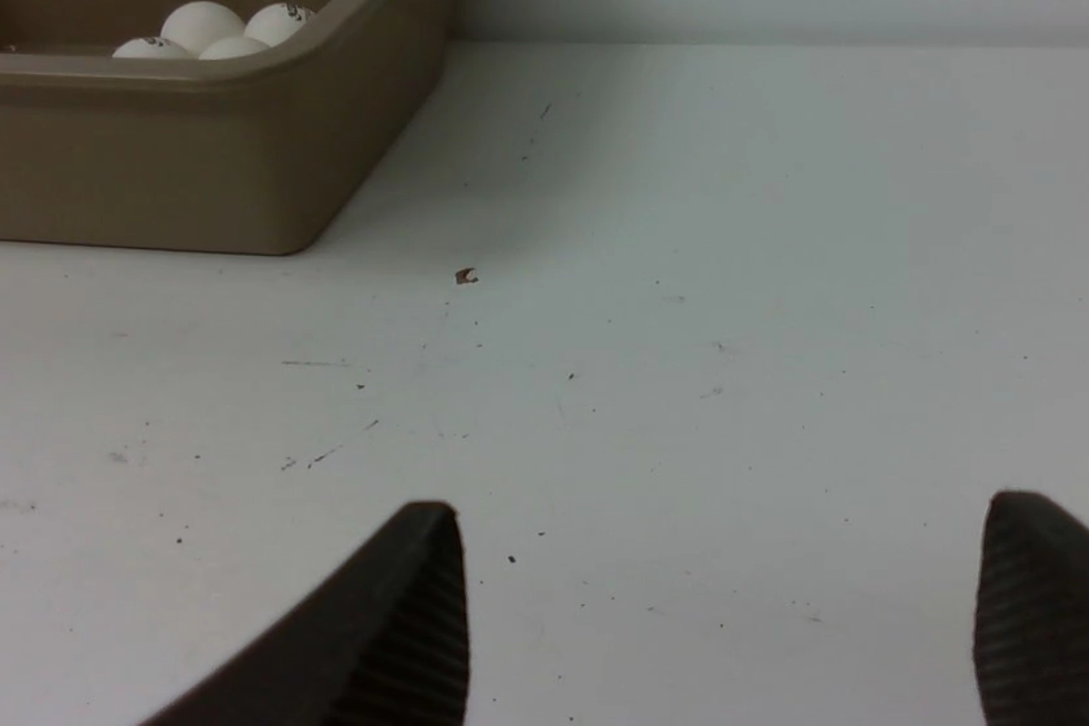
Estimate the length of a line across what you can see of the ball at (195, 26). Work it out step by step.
Real size ≈ 3.1 cm
Edge pixels: (169, 39), (232, 10)
Size in the image = sqrt((232 - 169)^2 + (39 - 10)^2) = 69 px
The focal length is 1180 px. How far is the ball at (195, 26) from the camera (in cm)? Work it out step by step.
Depth = focal length * real size / size in the image = 1180 * 3.1 / 69 = 53.0 cm
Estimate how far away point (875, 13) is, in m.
0.58
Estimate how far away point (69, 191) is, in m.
0.43
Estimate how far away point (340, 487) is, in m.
0.34
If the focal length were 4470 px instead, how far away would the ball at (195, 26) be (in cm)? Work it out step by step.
Depth = focal length * real size / size in the image = 4470 * 3.1 / 69 = 200.8 cm
